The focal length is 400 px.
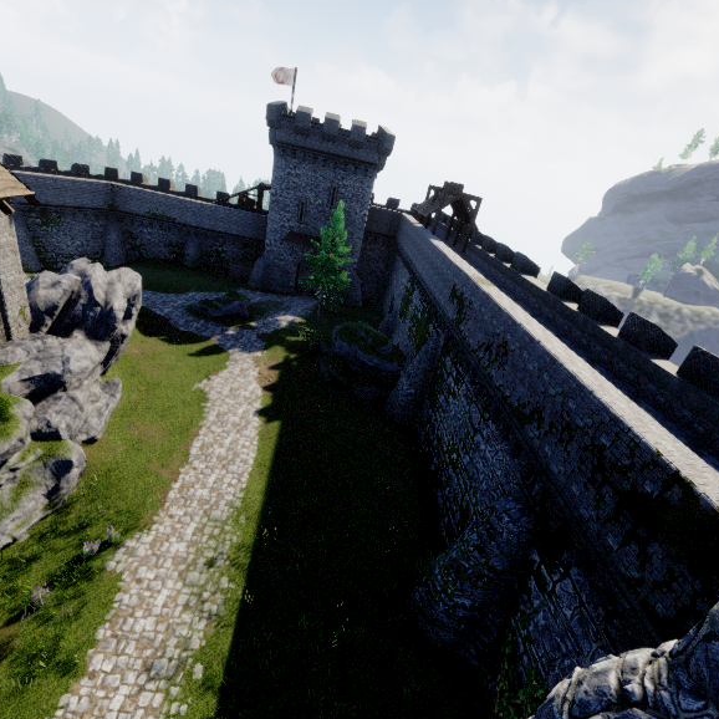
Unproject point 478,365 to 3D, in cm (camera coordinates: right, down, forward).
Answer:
(488, 24, 1631)

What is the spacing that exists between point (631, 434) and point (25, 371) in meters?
20.1

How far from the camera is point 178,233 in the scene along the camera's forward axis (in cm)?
4463

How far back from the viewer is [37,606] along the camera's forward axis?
11740mm

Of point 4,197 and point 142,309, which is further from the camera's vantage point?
point 142,309

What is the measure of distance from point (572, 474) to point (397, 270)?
34653mm

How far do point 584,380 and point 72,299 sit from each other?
21620 millimetres

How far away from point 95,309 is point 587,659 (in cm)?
2289

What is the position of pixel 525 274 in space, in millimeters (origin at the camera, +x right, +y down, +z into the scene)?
(9715, -4959, 23407)

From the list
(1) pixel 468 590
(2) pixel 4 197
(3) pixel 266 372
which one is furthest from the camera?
(3) pixel 266 372

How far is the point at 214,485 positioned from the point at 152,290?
2474 centimetres

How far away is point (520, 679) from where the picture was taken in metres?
10.9

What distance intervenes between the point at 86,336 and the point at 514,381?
19348mm

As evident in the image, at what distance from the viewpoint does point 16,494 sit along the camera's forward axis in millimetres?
13712

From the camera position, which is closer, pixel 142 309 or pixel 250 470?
pixel 250 470

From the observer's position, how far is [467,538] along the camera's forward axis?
514 inches

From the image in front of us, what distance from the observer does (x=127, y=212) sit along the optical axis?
43.2 metres

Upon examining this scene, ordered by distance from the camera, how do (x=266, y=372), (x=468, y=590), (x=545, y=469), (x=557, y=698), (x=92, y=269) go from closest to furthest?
(x=557, y=698) → (x=545, y=469) → (x=468, y=590) → (x=92, y=269) → (x=266, y=372)

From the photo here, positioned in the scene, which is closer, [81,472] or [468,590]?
[468,590]

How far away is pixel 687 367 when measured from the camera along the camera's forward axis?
1196 cm

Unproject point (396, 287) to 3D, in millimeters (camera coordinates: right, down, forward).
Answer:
(3800, -7310, 41047)

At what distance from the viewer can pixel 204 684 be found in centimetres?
1097

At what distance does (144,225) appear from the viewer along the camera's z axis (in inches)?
1746
